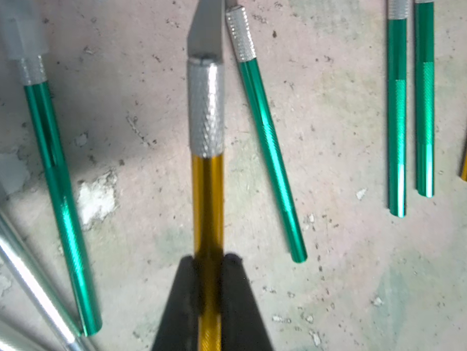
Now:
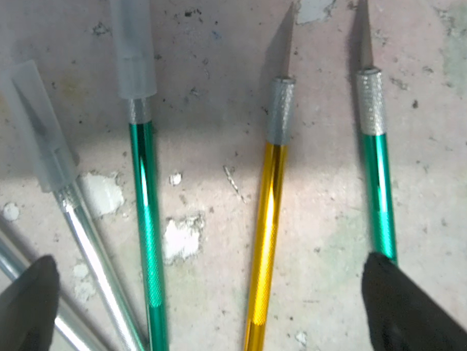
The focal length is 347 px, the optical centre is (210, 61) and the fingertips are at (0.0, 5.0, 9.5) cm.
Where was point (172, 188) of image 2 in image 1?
[79, 150]
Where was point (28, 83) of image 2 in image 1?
out of view
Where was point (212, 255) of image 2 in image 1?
[129, 207]
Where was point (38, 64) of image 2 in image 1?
out of view
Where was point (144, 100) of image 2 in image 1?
[37, 58]
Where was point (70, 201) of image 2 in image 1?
out of view
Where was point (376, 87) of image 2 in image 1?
[243, 20]
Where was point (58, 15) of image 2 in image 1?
out of view
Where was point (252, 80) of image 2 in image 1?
[140, 31]
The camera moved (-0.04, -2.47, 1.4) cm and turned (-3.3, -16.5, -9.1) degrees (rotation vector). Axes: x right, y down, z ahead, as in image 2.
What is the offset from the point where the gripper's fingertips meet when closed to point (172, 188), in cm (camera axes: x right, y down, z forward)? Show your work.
In image 1: (79, 150)
Lens distortion: small
Corrected for the turn = (79, 150) rotated by (3.3, 16.5, 9.1) degrees = (175, 111)
Parallax in y = 111 − 188 = -77 px
Pixels from centre = 111 − 61 = 50 px
Depth = (focal length × move down − pixels from centre × move ahead) / parallax = (347 × (-2.47) − 50 × 1.4) / (-77) = (-857.09 − 70) / (-77) = -927.09 / (-77) = 12.0 cm
Right of the camera ≈ -1.3 cm
Down from the camera ≈ 4.1 cm
From the fingertips = (right, down, depth) − fingertips = (-1.3, 4.1, 12.0) − (0.0, 5.0, 9.5) = (-1.3, -0.9, 2.5) cm
If I closed now, would that point be between the fingertips? no
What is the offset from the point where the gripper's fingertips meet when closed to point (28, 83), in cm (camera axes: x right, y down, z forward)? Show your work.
In image 1: out of view, so can't triangulate
Depth by eye ≈ 11.1 cm
Right of the camera = (x − centre x) × depth / focal length = (28 − 210) × 11.1 / 347 = -5.8 cm
Down from the camera = (y − centre y) × depth / focal length = (83 − 61) × 11.1 / 347 = 0.7 cm
From the fingertips = (right, down, depth) − fingertips = (-5.8, 0.7, 11.1) − (0.0, 5.0, 9.5) = (-5.8, -4.3, 1.6) cm
If I closed now, would that point be between the fingertips? no
